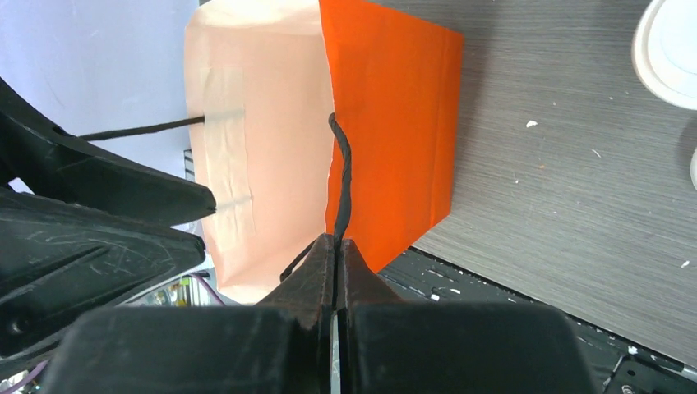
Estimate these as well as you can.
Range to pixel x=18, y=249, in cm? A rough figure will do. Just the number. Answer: 13
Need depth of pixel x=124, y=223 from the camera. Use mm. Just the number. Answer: 139
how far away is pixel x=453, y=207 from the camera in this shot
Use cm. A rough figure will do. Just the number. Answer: 44
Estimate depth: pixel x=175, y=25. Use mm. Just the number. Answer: 693
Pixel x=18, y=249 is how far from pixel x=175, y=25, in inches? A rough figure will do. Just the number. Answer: 28
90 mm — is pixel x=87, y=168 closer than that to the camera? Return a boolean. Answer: False
